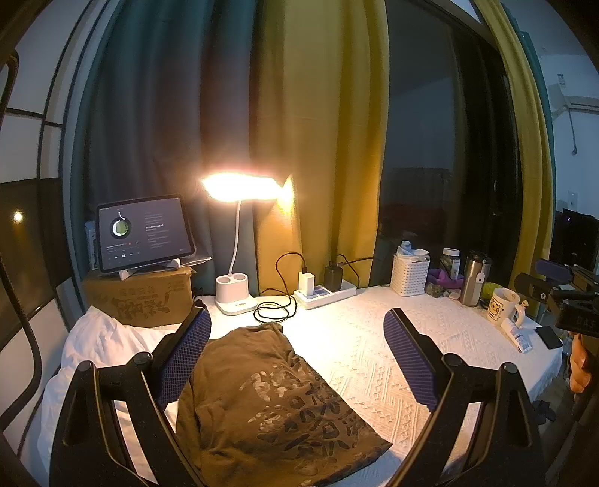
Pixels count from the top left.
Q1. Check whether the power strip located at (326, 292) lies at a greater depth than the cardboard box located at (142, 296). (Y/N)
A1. Y

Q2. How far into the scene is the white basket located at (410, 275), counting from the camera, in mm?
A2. It's 647 millimetres away.

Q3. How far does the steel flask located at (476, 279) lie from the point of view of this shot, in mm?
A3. Maybe 518 millimetres.

